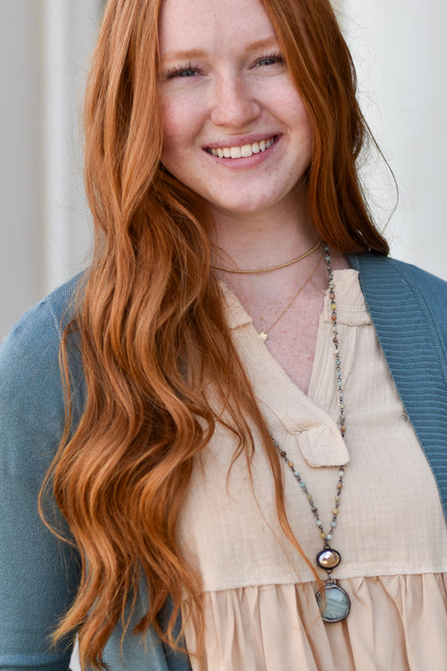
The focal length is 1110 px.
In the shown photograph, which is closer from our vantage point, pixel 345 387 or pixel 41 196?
pixel 345 387

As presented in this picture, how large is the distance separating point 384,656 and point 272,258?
650mm

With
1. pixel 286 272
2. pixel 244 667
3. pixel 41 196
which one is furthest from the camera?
pixel 41 196

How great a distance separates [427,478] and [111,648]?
517 mm

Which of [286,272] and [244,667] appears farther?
[286,272]

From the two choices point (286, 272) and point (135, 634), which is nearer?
point (135, 634)

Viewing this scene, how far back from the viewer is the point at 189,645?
1.50 meters

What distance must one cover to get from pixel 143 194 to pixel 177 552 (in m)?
0.52

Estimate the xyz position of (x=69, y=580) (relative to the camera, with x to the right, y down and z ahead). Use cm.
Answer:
(-22, 35, 159)

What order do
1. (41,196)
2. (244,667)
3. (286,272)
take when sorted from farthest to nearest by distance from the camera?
(41,196) > (286,272) > (244,667)

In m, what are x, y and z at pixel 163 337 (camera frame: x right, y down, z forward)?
(-0.09, 0.00, 1.61)

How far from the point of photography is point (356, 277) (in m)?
1.81

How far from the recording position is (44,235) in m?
5.14

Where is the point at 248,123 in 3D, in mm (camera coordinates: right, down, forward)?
(37, -306, 1621)

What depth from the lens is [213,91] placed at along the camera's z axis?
63.7 inches

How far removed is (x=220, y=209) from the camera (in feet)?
5.79

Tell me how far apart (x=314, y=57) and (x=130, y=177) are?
12.8 inches

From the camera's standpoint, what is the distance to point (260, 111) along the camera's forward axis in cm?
164

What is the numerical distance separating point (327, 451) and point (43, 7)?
3.98m

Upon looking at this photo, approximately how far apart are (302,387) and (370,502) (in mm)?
209

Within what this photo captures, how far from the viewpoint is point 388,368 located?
5.54 feet

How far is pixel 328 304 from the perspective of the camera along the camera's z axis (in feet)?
5.78

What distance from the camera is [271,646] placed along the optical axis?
1.47 metres
